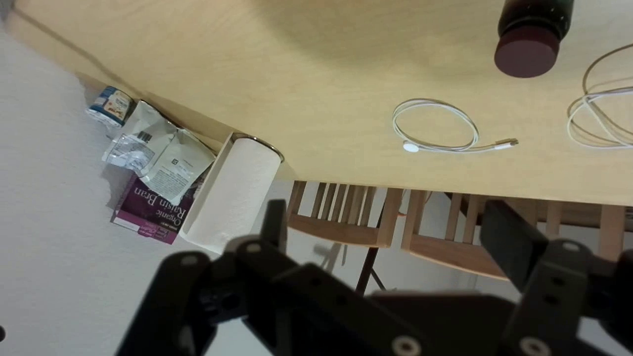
- depth at the cap seen at x=526, y=55: 26 cm
- viewer distance to pixel x=484, y=26: 37 cm
- viewer distance to pixel x=428, y=84: 48 cm
- measured depth of pixel x=225, y=241: 81 cm
